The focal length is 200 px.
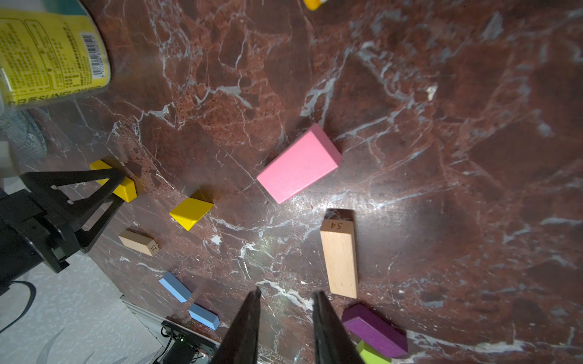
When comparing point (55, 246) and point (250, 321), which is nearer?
point (250, 321)

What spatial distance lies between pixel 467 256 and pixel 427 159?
7.8 centimetres

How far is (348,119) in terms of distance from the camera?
0.130 meters

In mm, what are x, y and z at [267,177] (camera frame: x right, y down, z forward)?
(-14, -3, 160)

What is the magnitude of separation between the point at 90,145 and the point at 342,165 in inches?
12.76

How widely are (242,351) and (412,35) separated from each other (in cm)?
14.2

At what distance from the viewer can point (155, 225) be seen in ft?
1.020

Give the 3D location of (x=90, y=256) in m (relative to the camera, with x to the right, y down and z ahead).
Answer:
(-0.543, 0.193, 0.568)

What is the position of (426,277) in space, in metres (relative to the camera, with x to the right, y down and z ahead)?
(0.115, 0.072, 0.166)

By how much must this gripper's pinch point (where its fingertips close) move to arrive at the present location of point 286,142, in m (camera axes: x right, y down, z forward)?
(0.000, -0.079, 0.061)

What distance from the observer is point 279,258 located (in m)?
0.229

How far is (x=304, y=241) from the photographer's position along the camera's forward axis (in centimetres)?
20.1

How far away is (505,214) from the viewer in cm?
12.2

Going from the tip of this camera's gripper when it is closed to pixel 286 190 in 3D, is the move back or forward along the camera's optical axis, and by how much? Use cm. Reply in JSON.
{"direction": "forward", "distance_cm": 6.4}

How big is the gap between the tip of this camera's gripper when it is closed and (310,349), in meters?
0.292

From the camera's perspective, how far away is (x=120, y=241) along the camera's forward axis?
1.348ft

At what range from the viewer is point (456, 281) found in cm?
15.7

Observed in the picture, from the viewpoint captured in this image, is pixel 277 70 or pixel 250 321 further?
pixel 277 70

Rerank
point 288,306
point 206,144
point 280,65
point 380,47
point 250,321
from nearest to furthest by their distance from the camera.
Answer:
point 250,321 < point 380,47 < point 280,65 < point 206,144 < point 288,306

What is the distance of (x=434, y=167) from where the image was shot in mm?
124

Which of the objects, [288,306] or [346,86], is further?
[288,306]

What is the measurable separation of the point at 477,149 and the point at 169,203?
0.300 metres

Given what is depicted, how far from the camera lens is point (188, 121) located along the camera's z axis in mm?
183

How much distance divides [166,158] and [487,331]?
0.330m

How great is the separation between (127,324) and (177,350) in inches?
13.71

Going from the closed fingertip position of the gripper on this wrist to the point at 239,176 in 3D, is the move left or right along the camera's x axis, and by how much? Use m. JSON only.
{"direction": "left", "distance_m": 0.044}

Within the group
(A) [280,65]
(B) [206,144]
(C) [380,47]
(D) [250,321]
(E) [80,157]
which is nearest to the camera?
(D) [250,321]
